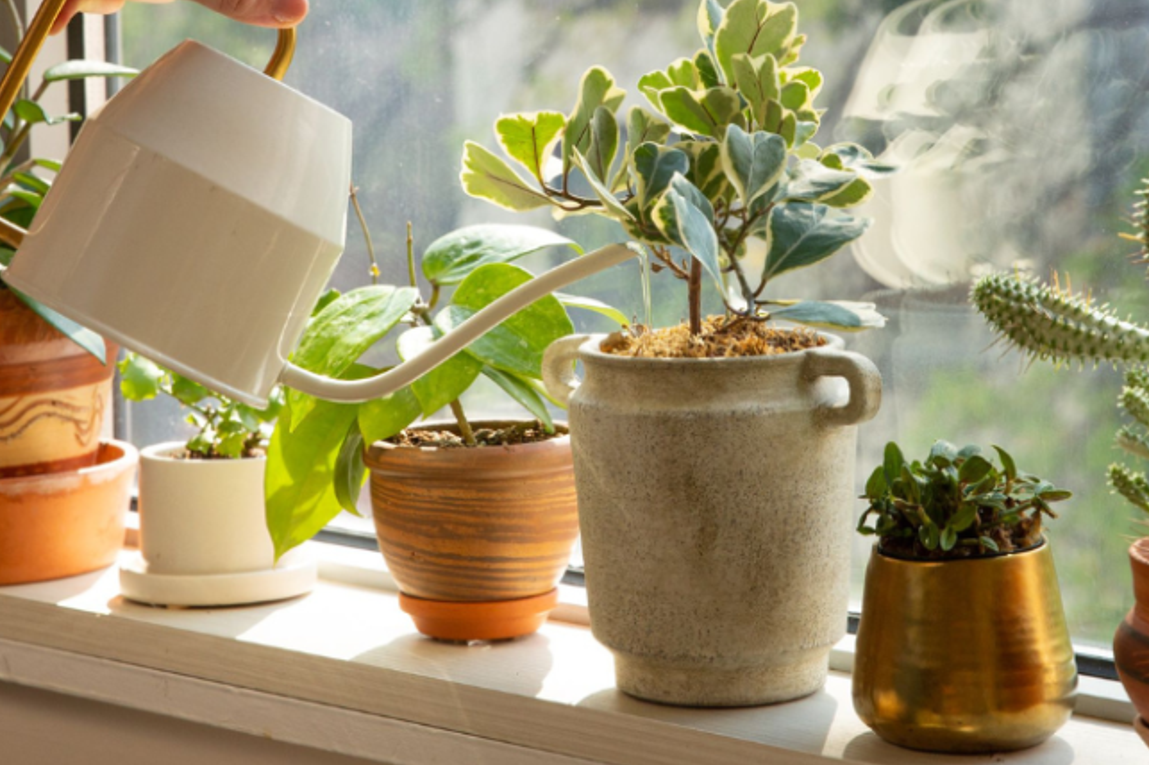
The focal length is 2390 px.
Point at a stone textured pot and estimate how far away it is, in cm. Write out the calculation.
Pixel: (715, 513)
Edges: (697, 363), (733, 705)
Apparent size = sqrt((733 - 697)^2 + (705 - 363)^2) = 344 px
Physical size ≈ 15.6 cm
Distance = focal length * physical size / apparent size = 2390 * 15.6 / 344 = 108.4 cm
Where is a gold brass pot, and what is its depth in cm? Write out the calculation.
Pixel: (964, 651)
Edges: (856, 651), (1069, 655)
Apparent size = sqrt((1069 - 856)^2 + (655 - 651)^2) = 213 px
Physical size ≈ 9.3 cm
Distance = focal length * physical size / apparent size = 2390 * 9.3 / 213 = 104.4 cm
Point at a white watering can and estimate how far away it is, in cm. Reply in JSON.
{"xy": [206, 218], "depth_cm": 89.4}
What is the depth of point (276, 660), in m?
1.252
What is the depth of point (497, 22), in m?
1.370
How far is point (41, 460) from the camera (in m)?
1.368
